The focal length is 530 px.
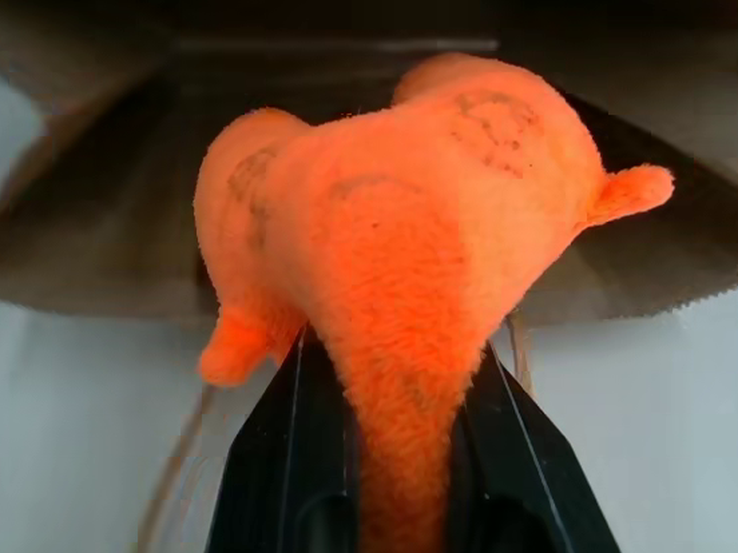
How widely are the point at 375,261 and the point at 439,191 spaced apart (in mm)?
13

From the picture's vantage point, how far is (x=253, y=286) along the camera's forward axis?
0.100 meters

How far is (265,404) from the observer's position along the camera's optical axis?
63mm

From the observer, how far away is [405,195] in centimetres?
6.8

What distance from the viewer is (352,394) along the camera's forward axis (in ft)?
0.206

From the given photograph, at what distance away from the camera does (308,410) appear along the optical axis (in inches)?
2.37

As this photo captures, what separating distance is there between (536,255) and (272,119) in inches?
2.81

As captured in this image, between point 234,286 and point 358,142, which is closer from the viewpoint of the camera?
point 358,142

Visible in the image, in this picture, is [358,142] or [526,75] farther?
[526,75]

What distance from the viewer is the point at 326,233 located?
0.067 m

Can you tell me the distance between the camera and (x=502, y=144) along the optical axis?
0.084 metres

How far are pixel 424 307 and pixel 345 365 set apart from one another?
0.039 feet

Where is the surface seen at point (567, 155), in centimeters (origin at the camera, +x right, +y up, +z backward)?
(3.6, 2.2, -9.8)

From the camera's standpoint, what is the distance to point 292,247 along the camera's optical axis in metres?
0.073

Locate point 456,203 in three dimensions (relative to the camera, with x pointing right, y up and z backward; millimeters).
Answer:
(11, 10, -70)

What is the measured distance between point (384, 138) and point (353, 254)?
0.065 ft

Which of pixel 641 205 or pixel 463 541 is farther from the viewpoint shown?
pixel 641 205

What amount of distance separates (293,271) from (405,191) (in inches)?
0.76

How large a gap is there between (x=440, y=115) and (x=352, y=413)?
0.049 metres

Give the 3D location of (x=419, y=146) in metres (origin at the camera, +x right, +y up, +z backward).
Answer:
(0.007, 0.018, -0.075)

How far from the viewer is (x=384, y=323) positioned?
6.4 cm
